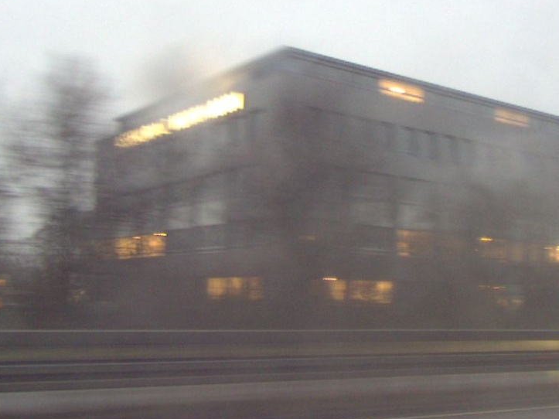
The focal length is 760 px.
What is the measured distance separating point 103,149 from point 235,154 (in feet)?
18.7

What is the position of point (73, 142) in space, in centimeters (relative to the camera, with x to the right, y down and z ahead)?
(-893, -280, 3281)

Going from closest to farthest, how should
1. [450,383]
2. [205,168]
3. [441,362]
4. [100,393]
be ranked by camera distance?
[100,393], [441,362], [450,383], [205,168]

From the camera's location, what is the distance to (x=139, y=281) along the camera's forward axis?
2852 centimetres

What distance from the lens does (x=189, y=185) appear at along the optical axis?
33213mm

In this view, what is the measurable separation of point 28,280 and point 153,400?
60.1ft

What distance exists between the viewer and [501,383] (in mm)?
13356

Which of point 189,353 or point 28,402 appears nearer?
point 28,402

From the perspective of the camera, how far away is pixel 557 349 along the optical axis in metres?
14.6

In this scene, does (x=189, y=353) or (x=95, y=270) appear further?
(x=95, y=270)

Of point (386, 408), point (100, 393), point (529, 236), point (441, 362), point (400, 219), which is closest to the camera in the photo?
point (100, 393)

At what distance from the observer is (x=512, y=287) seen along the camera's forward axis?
5391 centimetres

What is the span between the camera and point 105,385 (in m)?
9.55

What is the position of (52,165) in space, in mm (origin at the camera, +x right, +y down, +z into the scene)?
(-9132, -1694, 30114)

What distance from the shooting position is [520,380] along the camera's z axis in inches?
569

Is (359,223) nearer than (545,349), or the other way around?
(545,349)

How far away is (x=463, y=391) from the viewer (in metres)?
12.7

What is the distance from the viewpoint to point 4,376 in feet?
28.7

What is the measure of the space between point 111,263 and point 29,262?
3385 millimetres

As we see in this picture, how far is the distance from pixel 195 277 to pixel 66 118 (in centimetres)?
789

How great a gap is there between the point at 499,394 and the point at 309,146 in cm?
2279

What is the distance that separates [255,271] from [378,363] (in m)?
20.4

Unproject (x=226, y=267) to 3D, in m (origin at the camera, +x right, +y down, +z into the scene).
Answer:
(-2.30, 2.38, 32.03)
